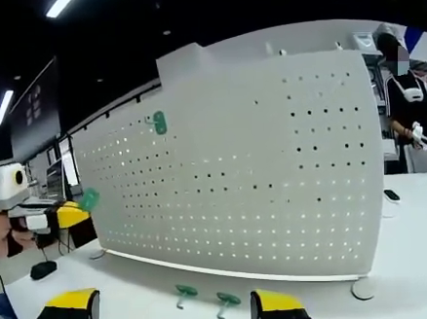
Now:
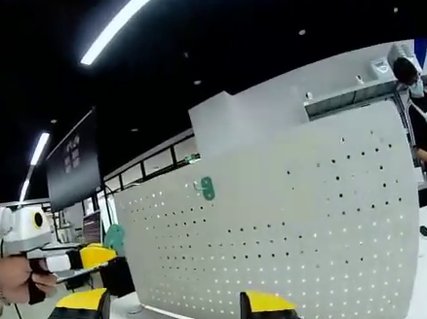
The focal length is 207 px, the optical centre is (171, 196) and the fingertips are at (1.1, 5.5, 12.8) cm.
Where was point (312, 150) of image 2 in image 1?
[273, 86]
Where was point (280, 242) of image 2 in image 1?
[238, 180]
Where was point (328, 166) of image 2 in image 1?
[289, 106]
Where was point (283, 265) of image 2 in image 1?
[239, 202]
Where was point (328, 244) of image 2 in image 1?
[287, 183]
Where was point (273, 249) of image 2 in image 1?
[231, 187]
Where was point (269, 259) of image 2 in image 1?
[227, 196]
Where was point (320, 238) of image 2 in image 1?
[279, 177]
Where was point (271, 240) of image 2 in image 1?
[230, 179]
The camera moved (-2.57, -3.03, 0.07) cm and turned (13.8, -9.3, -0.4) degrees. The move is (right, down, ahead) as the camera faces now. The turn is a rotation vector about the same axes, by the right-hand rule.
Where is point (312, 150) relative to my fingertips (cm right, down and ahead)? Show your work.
Match in image 1: (273, 86)
Lens distortion: too large to triangulate
Estimated depth ≈ 25.2 cm
Right of the camera ≈ 21.0 cm
Down from the camera ≈ -7.0 cm
From the fingertips = (right, down, depth) − fingertips = (21.0, -7.0, 25.2) − (1.1, 5.5, 12.8) = (19.9, -12.5, 12.4) cm
If I closed now, would that point be between the fingertips? no
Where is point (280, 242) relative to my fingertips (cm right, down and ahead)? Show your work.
Match in image 1: (238, 180)
Lens distortion: too large to triangulate
Estimated depth ≈ 30.1 cm
Right of the camera ≈ 17.8 cm
Down from the camera ≈ 7.6 cm
From the fingertips = (right, down, depth) − fingertips = (17.8, 7.6, 30.1) − (1.1, 5.5, 12.8) = (16.7, 2.1, 17.3) cm
If I closed now, would that point be between the fingertips? no
